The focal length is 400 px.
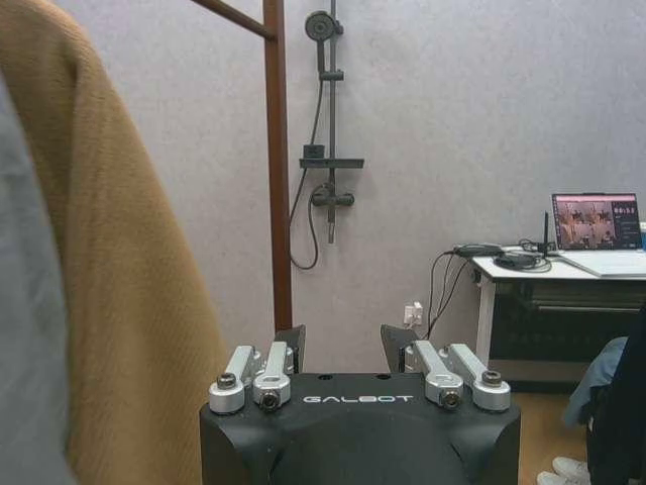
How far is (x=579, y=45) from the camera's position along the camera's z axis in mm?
1657

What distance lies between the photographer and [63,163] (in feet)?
0.906

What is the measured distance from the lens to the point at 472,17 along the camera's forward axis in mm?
1666

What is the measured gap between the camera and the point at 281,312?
1.068m

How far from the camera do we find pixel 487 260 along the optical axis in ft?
5.073

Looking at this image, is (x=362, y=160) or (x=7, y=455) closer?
(x=7, y=455)

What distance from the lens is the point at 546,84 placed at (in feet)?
5.566

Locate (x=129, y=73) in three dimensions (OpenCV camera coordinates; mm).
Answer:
(-907, -804, 1821)

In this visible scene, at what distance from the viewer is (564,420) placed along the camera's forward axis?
4.226ft

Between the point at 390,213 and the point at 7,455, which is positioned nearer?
the point at 7,455

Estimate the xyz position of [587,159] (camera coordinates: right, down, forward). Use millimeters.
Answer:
(1159, -390, 1745)

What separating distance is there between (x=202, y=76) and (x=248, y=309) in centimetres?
112.7

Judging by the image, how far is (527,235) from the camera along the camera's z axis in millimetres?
1834

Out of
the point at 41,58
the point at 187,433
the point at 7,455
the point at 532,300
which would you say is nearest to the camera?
the point at 7,455

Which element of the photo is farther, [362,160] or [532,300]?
[362,160]

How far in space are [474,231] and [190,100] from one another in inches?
57.16

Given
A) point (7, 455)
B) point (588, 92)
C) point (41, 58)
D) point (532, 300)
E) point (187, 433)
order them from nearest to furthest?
point (7, 455) → point (41, 58) → point (187, 433) → point (532, 300) → point (588, 92)

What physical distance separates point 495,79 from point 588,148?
0.516 m

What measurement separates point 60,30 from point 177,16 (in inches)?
70.35

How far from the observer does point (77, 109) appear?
0.271 metres

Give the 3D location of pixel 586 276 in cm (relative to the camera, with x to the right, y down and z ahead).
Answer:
(88.2, 9.8, 133.3)

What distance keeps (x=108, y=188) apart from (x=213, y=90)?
1.709 metres

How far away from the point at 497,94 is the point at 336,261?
40.49 inches
